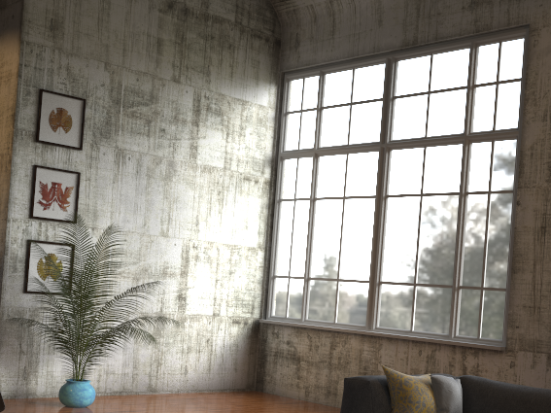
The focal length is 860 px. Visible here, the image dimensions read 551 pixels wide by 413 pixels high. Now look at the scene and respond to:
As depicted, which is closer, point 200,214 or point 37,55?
point 37,55

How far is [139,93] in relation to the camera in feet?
34.3

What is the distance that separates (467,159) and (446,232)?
0.84 meters

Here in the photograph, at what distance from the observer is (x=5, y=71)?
966 cm

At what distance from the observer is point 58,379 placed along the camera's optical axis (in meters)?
9.60

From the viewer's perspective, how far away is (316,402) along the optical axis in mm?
10675

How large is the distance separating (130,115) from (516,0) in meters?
4.52

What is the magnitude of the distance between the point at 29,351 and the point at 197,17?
4605mm

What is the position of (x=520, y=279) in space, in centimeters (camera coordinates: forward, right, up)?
(878, 252, -75)

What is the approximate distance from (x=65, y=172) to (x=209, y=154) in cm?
207

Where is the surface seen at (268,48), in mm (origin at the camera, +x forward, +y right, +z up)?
(11851, -89, 2119)

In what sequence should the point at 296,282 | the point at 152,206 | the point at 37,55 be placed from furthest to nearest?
1. the point at 296,282
2. the point at 152,206
3. the point at 37,55

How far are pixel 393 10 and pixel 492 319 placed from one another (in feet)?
13.0

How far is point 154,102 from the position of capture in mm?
10587

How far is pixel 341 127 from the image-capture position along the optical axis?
435 inches

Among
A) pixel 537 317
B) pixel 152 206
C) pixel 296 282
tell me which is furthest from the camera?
pixel 296 282

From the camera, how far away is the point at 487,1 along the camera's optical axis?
9.55 metres

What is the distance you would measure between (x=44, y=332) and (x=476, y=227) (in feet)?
16.0

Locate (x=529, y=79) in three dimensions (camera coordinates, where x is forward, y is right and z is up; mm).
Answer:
(9026, 2628, 1311)

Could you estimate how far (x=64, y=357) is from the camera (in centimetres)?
904

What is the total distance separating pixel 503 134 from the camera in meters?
9.20

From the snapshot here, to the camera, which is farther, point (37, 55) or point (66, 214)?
point (37, 55)

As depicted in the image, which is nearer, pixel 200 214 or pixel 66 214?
pixel 66 214
